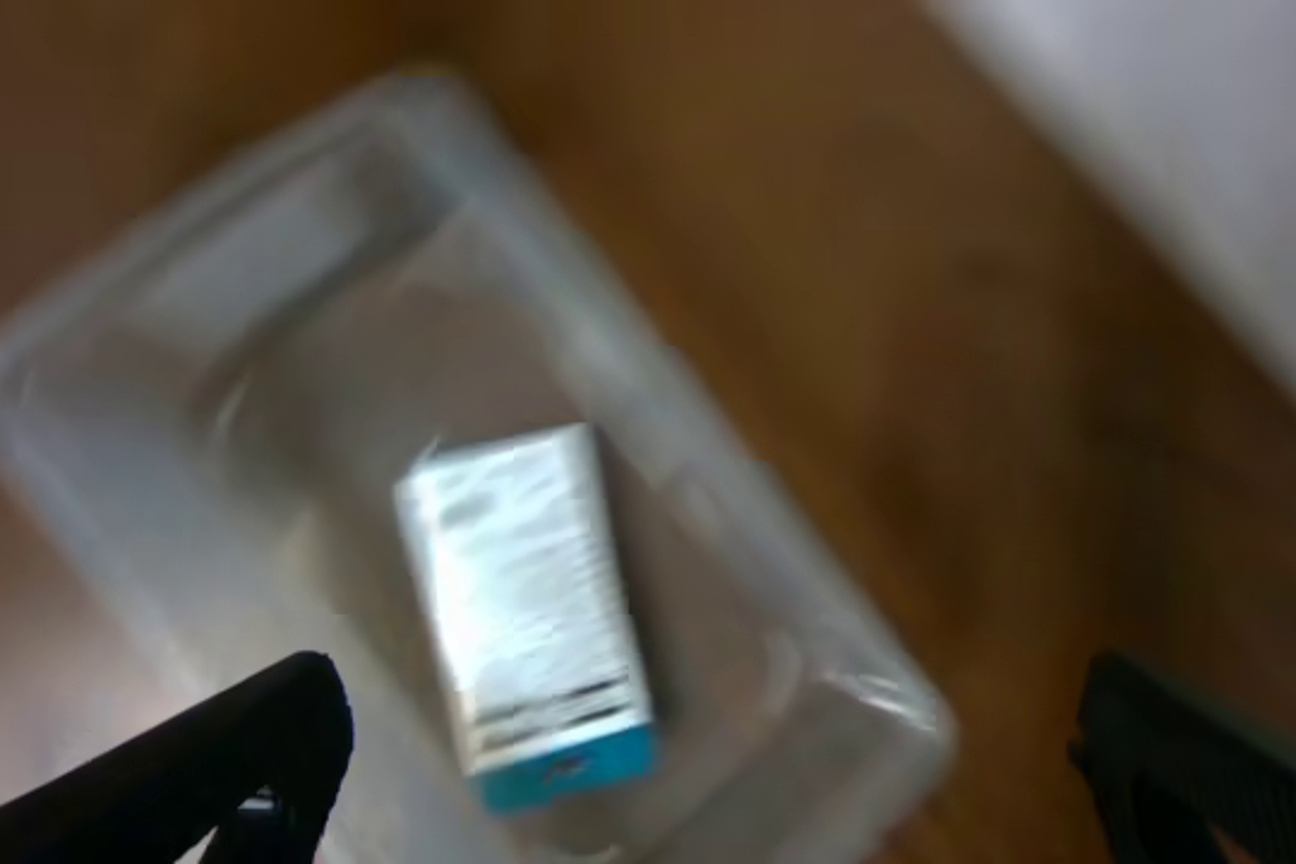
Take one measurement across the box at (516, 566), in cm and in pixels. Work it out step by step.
Actual size: about 15.2 cm
Edge pixels: (489, 441), (565, 793)
Size in the image = sqrt((565 - 489)^2 + (793 - 441)^2) = 360 px
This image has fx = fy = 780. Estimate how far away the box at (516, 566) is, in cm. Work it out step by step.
Distance = focal length * actual size / size in the image = 780 * 15.2 / 360 = 32.9 cm
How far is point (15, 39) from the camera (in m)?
0.364
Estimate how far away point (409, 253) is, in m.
0.372
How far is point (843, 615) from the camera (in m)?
0.375
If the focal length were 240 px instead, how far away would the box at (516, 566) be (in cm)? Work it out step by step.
Distance = focal length * actual size / size in the image = 240 * 15.2 / 360 = 10.1 cm
